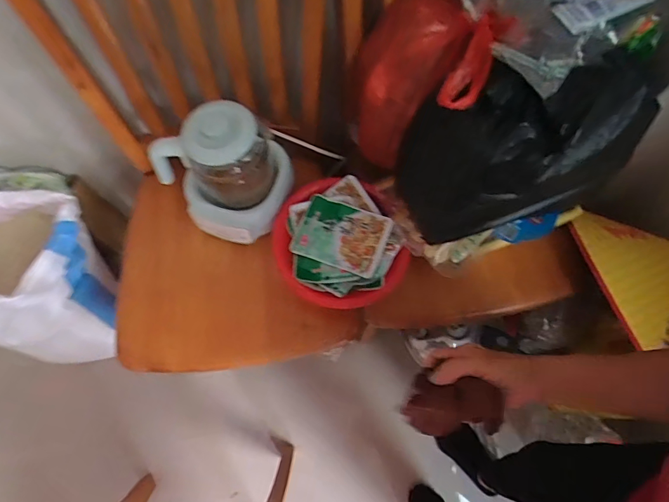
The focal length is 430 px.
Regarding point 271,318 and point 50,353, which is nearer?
point 271,318

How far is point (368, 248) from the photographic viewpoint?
0.71 meters

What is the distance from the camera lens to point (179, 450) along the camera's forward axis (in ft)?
3.54

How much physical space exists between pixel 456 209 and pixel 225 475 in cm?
87.4

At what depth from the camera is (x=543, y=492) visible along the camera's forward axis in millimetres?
887

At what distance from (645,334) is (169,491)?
1062mm

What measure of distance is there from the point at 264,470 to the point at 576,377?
0.85m

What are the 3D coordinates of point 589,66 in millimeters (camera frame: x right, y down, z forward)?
(292, -211, 498)

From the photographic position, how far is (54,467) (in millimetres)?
1232

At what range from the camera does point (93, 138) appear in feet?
2.90

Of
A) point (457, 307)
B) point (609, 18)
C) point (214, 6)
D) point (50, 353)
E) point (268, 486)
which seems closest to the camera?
point (609, 18)

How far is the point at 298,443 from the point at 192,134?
0.83m

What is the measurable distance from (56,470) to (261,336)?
0.94 meters

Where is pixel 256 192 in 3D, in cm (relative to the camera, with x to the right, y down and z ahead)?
(-13.3, -9.9, 73.7)

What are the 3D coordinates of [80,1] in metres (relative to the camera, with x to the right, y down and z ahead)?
(-0.337, -0.330, 0.576)

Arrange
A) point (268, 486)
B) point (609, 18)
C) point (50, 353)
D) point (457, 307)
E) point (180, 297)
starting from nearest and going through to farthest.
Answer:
point (609, 18) < point (180, 297) < point (457, 307) < point (50, 353) < point (268, 486)

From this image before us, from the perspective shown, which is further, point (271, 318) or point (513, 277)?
point (513, 277)

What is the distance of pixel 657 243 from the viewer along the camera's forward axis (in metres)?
0.82

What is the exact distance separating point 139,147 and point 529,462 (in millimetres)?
981

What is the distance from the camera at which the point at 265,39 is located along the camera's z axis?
657 millimetres

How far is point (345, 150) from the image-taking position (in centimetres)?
80.4

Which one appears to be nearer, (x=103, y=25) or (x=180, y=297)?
(x=103, y=25)

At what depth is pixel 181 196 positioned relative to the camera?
0.77 m
